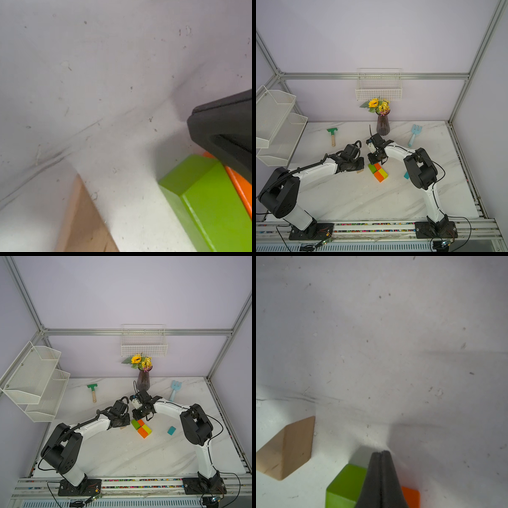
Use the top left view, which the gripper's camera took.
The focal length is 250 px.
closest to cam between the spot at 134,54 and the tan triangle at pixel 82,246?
The tan triangle at pixel 82,246.
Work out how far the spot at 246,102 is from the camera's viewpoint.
109mm.
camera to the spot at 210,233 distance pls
130mm.
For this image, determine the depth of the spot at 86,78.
141mm.
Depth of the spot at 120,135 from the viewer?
147mm.
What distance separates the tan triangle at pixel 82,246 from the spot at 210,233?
67mm.
